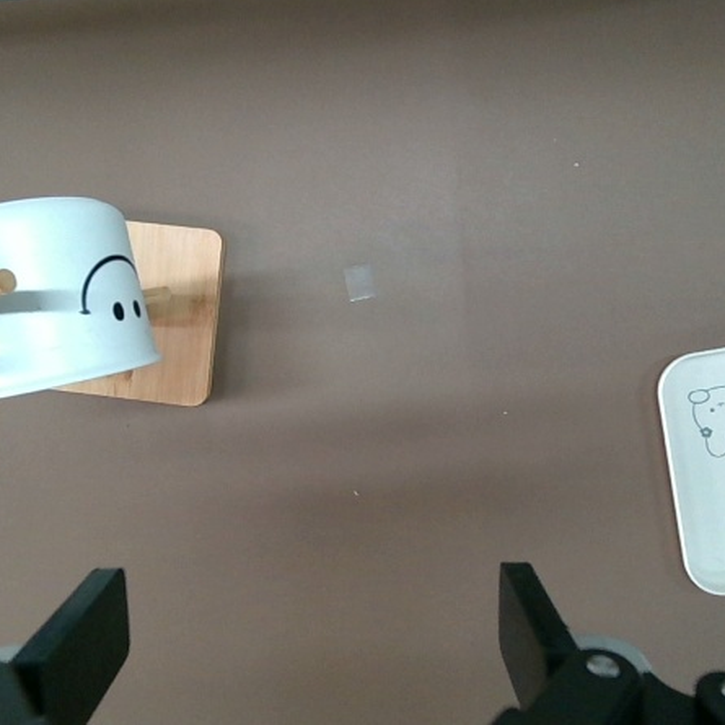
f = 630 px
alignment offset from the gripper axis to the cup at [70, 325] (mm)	left: 123, up: 58
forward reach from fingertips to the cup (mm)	134
